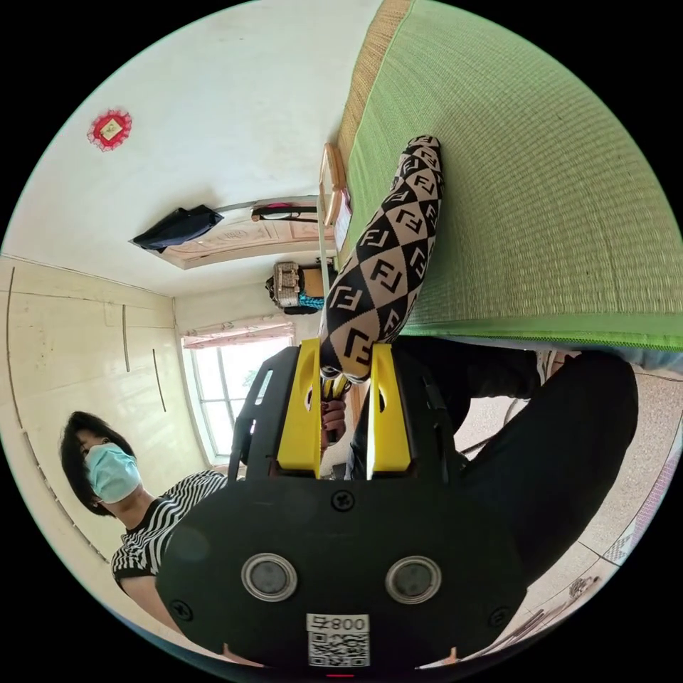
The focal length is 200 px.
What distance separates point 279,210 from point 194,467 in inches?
176.11

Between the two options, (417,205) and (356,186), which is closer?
(417,205)

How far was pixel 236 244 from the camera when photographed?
1.886m

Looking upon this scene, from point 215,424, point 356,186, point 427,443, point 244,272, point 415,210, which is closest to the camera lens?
point 427,443

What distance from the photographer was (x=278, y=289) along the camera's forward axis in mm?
2468

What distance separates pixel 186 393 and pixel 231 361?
1233 mm

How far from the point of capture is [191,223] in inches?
40.65

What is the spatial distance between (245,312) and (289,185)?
8.202 feet

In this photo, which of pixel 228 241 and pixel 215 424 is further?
pixel 215 424

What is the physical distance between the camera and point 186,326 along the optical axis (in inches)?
119.80

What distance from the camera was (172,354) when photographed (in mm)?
2940

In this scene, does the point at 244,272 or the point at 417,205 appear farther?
the point at 244,272

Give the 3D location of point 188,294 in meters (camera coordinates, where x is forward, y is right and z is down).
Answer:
(2.961, -2.844, -1.032)

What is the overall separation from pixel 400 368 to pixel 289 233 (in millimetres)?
2251

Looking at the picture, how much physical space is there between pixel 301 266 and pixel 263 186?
165.0cm

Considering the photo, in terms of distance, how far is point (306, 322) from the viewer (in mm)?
3293

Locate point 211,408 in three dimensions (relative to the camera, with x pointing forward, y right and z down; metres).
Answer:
(3.535, -2.730, 1.230)

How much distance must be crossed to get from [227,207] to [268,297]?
2053 millimetres

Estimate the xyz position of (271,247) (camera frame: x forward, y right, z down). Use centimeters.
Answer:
(212.6, -85.1, -122.5)

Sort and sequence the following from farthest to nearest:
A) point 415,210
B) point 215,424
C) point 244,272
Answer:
point 215,424, point 244,272, point 415,210

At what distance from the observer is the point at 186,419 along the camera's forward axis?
10.047ft

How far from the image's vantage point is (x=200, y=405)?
348.6 centimetres

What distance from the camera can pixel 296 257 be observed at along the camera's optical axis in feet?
7.733
